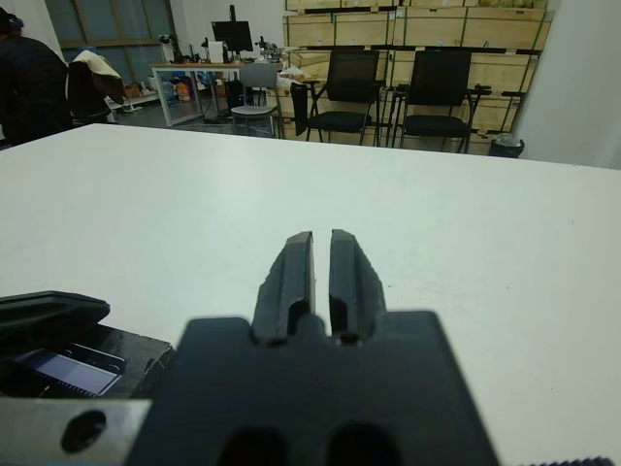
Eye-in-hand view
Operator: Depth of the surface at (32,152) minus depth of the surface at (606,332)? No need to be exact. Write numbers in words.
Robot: thirty-seven centimetres
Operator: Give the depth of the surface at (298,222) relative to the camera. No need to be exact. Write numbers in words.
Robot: thirty-four centimetres
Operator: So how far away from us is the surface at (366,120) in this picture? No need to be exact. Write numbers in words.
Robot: two hundred nineteen centimetres
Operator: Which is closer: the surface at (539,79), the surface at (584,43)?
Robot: the surface at (584,43)
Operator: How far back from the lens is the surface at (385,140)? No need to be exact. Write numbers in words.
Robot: two hundred forty-seven centimetres
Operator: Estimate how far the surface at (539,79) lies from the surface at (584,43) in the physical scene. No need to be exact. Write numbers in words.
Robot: thirty-one centimetres
